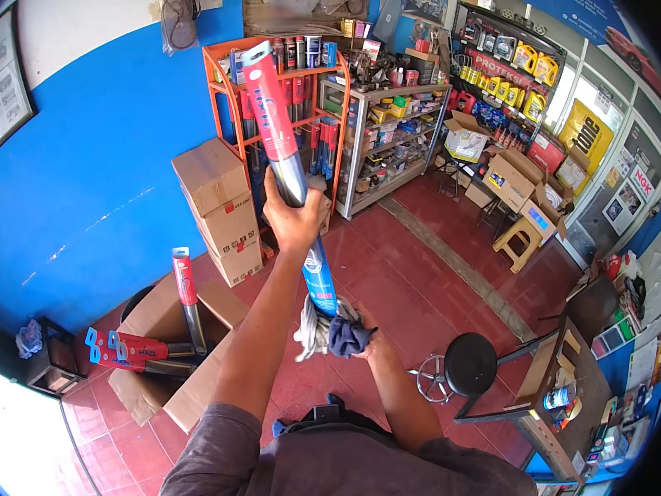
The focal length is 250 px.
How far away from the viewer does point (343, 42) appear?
1.33 meters

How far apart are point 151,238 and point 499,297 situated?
276.5cm

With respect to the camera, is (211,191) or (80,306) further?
(80,306)

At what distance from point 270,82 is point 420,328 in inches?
65.51

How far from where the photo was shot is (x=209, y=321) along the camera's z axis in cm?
84.4

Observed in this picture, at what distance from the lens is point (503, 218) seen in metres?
2.37

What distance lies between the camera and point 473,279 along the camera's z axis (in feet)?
6.39

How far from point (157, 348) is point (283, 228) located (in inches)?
29.06

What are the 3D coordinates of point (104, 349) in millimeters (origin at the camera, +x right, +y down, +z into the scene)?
(-746, 349, 540)

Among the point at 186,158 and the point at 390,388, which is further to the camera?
the point at 186,158

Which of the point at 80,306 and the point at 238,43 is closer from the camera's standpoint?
the point at 238,43

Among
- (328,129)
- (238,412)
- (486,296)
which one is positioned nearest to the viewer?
(238,412)

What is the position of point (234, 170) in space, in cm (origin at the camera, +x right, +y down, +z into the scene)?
(-44.2, -36.4, 108.7)

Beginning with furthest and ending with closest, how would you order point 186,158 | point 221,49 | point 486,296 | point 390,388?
point 486,296 → point 186,158 → point 221,49 → point 390,388

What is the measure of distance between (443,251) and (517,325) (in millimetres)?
989

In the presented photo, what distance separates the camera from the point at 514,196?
181.5cm

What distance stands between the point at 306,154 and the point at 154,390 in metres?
1.70

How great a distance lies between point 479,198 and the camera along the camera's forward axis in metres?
2.56

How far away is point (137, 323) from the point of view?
2.332 ft

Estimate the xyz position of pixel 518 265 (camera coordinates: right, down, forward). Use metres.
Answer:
(1.870, 0.172, 2.001)

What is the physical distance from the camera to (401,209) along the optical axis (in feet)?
7.82

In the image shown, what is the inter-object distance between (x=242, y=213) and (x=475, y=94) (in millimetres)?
3441

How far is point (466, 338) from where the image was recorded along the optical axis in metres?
1.09
